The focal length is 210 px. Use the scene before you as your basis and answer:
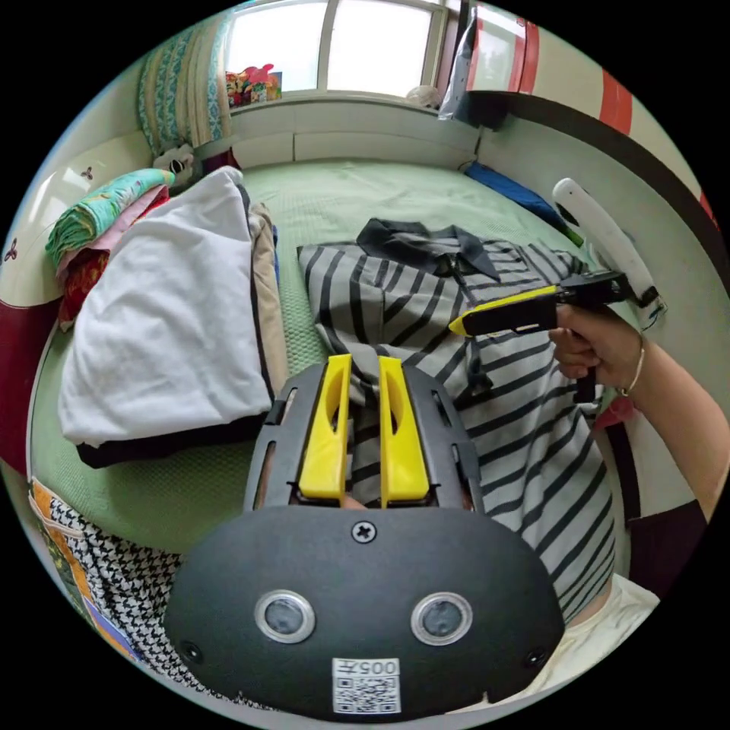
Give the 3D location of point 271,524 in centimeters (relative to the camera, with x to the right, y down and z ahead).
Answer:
(-2.6, 4.3, 4.6)

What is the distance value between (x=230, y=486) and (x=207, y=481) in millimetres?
33

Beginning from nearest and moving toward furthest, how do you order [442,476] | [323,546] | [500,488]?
[323,546], [442,476], [500,488]

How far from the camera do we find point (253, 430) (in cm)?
19.2

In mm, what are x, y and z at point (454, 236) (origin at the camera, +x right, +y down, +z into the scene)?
(220, -336, 451)

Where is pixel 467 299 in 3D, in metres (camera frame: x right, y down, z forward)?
(0.181, -0.127, 0.349)

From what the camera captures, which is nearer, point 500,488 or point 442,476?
point 442,476

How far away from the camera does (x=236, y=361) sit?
16.2 centimetres

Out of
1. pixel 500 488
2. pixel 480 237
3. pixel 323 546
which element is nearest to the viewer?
pixel 323 546

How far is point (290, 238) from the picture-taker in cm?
39.7

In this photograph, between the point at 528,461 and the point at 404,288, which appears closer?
the point at 528,461

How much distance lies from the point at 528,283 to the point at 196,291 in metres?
0.595

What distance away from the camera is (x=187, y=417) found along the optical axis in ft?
0.480

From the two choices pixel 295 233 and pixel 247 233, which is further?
pixel 295 233

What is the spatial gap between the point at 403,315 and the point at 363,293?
0.062 m

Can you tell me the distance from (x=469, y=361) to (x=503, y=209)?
3.341ft

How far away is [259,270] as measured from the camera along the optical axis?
0.259 m

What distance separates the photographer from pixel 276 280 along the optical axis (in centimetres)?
27.6

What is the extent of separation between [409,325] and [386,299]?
46 millimetres

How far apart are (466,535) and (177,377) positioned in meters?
0.234

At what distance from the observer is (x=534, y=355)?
285 millimetres

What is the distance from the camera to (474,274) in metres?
0.380

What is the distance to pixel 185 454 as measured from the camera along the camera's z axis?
19.7 cm
